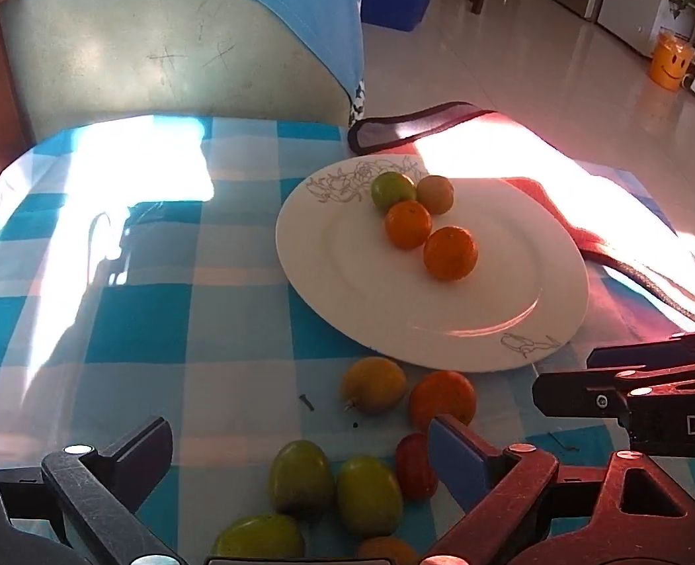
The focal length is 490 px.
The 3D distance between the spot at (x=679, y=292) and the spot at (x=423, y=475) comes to 261 mm.
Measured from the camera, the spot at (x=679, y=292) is 316 mm away.
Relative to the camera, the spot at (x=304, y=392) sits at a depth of 239 mm.
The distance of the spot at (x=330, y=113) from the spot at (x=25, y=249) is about 286 mm.
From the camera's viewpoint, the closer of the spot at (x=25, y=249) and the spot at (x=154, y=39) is the spot at (x=25, y=249).
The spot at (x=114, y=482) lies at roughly 93 mm from the camera.
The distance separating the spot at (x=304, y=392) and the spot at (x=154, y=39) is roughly 319 mm.
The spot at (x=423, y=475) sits 200 mm from the camera.
